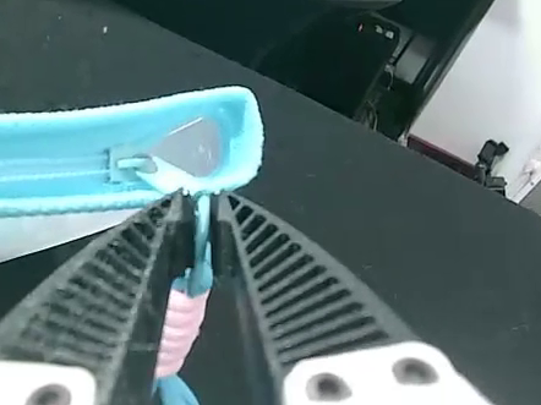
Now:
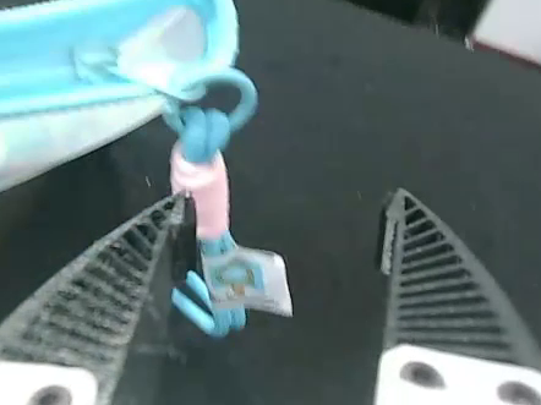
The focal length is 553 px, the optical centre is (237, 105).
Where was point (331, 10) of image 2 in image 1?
[284, 99]
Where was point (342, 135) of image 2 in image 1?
[284, 219]
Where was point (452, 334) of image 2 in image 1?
on the gripper
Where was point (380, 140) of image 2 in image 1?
[318, 228]
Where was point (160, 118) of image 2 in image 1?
hidden
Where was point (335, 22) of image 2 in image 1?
[287, 111]
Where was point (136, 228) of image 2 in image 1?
on the gripper
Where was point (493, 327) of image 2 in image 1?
on the gripper
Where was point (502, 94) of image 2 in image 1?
[431, 196]
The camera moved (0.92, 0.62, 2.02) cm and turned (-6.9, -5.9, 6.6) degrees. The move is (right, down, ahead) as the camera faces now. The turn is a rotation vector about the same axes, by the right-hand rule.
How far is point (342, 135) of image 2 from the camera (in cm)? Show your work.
Same point in image 1: (284, 219)
Lens distortion: small
Without the rotation = (284, 219) rotated by (6.9, 5.9, -6.6) degrees = (350, 143)
Parallax in x = 350 - 342 = 8 px, too small to triangulate
Estimated depth ≈ 34.4 cm
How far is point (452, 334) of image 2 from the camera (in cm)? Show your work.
Same point in image 1: it moves with the camera, so can't triangulate
Estimated depth ≈ 8.4 cm
